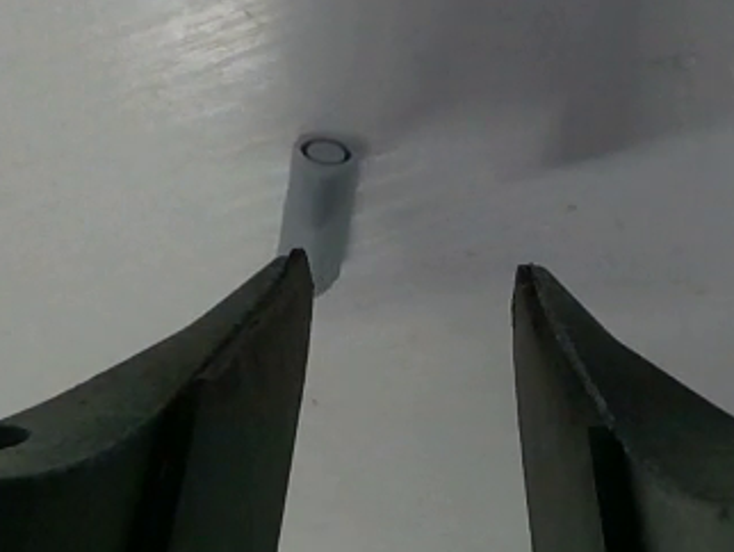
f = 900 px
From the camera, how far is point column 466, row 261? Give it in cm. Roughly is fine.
approx. 18 centimeters
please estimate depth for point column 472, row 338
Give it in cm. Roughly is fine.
approx. 20 centimeters
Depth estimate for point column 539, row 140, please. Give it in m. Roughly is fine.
approx. 0.16 meters
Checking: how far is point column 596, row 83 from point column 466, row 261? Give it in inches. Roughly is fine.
approx. 2 inches
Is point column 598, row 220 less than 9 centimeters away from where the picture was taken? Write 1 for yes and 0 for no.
0
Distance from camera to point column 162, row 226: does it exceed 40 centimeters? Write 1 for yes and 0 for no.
0
